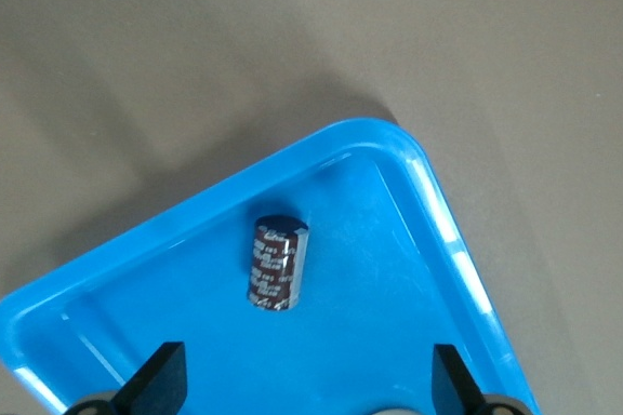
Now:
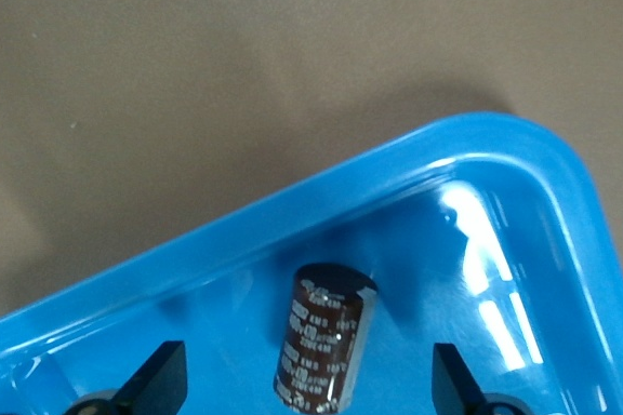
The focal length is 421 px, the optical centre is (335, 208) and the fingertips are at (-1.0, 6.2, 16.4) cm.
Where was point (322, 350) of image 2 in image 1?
[275, 268]
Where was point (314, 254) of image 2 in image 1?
[266, 209]
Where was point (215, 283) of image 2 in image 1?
[203, 233]
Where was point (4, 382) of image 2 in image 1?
[56, 316]
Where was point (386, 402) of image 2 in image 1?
[322, 302]
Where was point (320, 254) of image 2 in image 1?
[270, 209]
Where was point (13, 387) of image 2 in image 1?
[63, 319]
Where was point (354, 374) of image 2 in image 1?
[298, 283]
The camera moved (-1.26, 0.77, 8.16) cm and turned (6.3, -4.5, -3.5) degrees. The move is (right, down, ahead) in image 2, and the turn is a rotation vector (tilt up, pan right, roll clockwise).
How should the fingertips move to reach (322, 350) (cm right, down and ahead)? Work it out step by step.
Match in image 1: (275, 268)
Lens distortion: small
With the camera's turn undone = (275, 268) rotated by (-6.3, 4.5, 3.5) degrees = (303, 313)
Shift in y = 313 - 350 = -37 px
Pixels from centre = 313 - 208 = 105 px
Depth = (focal length * move down - pixels from centre * move ahead) / shift = (421 * 0.77 - 105 * 8.16) / (-37) = (324.17 - 856.8) / (-37) = -532.63 / (-37) = 14.4 cm
Right of the camera = (x - centre x) * depth / focal length = (322 - 335) * 14.4 / 421 = -0.4 cm
Down from the camera = (y - centre y) * depth / focal length = (350 - 208) * 14.4 / 421 = 4.9 cm
From the fingertips = (right, down, depth) - fingertips = (-0.4, 4.9, 14.4) - (-1.0, 6.2, 16.4) = (0.6, -1.3, -2.0) cm
Would closing now pinch that exact spot? maybe
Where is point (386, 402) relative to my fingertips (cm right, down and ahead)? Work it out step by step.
Match in image 1: (322, 302)
Lens distortion: small
With the camera's turn undone = (322, 302) rotated by (-6.3, 4.5, 3.5) degrees = (348, 352)
Shift in y = 352 - 402 = -50 px
Pixels from centre = 352 - 208 = 144 px
Depth = (focal length * move down - pixels from centre * move ahead) / shift = (421 * 0.77 - 144 * 8.16) / (-50) = (324.17 - 1175.04) / (-50) = -850.87 / (-50) = 17.0 cm
Right of the camera = (x - centre x) * depth / focal length = (386 - 335) * 17.0 / 421 = 2.1 cm
Down from the camera = (y - centre y) * depth / focal length = (402 - 208) * 17.0 / 421 = 7.8 cm
From the fingertips = (right, down, depth) - fingertips = (2.1, 7.8, 17.0) - (-1.0, 6.2, 16.4) = (3.1, 1.6, 0.6) cm
Would closing now pinch that exact spot? no
